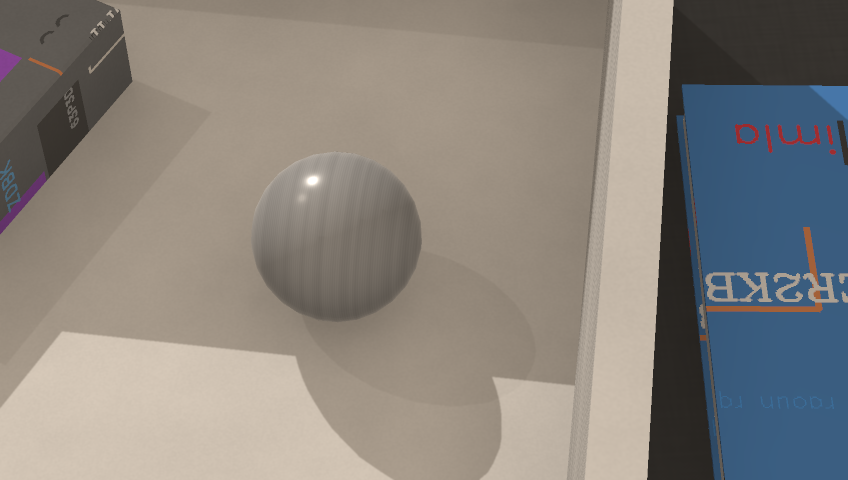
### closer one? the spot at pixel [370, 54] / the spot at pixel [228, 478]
spot at pixel [228, 478]

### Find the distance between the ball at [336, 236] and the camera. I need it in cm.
40.9

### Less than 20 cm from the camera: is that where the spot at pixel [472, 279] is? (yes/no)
No.

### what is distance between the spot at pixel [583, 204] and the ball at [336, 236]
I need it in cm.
7.9

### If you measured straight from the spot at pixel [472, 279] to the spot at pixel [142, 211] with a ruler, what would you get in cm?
8.5

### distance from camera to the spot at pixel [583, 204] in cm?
46.1

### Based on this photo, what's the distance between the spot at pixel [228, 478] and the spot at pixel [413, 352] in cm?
5.4

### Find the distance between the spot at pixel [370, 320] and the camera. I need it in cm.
43.9

